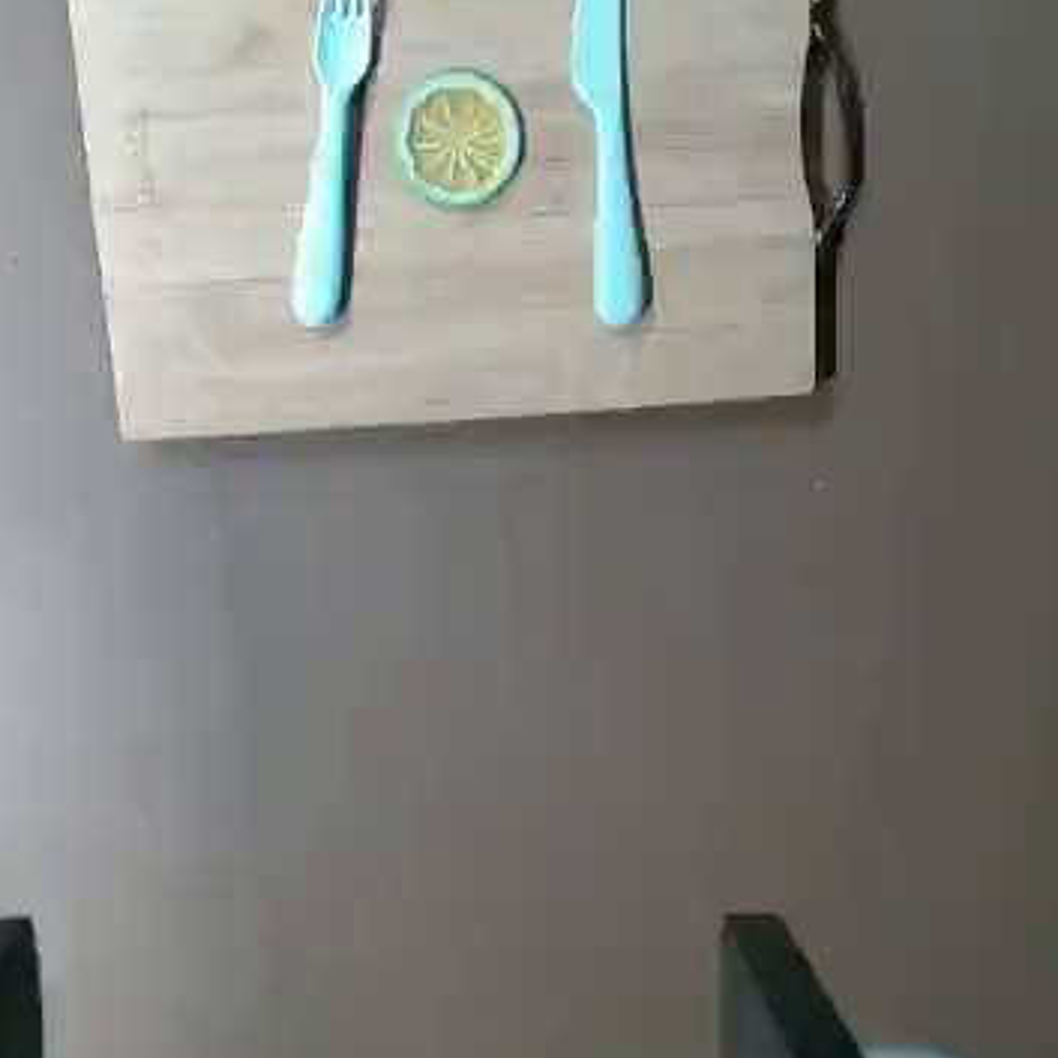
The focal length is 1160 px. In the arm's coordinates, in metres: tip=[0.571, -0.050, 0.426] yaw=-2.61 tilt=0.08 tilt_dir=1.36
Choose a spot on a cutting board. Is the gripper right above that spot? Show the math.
Cutting board: at (454, 352)
Spot straight below the gripper: (484, 482)
Gap right in the image ≈ -0.014 m
Gap up in the image ≈ 0.064 m
Image right, in the arm's axes = (cos(yaw), sin(yaw)) = (cos(-2.61), sin(-2.61)) = (-0.862, -0.507)
Image up, in the arm's axes = (-sin(yaw), cos(yaw)) = (0.507, -0.862)
Move = gap right × image right + gap up × image up = -0.014 × (-0.862, -0.507) + 0.064 × (0.507, -0.862) = (0.045, -0.048) m
Target = tip + move = (0.571, -0.050) + (0.045, -0.048) = (0.616, -0.098) m
Distance to move = √(0.045² + (-0.048)²) = 0.066 m
Lined up (within 0.02 m)? 0.066 ≥ 0.02, so no
